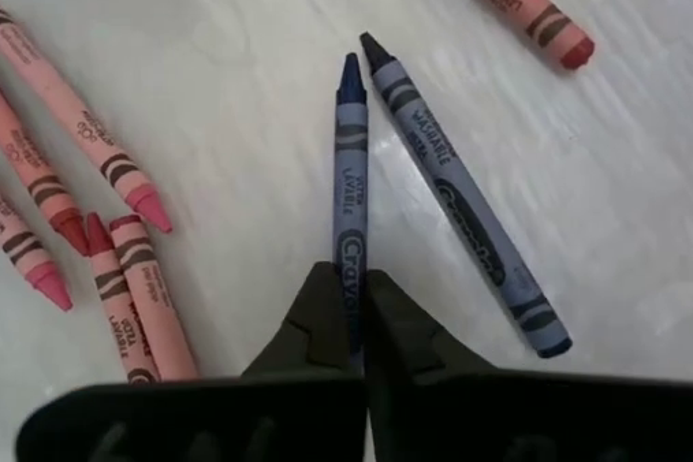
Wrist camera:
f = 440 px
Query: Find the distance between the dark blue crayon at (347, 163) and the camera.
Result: 0.099 m
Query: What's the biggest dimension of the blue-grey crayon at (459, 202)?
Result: 0.084 m
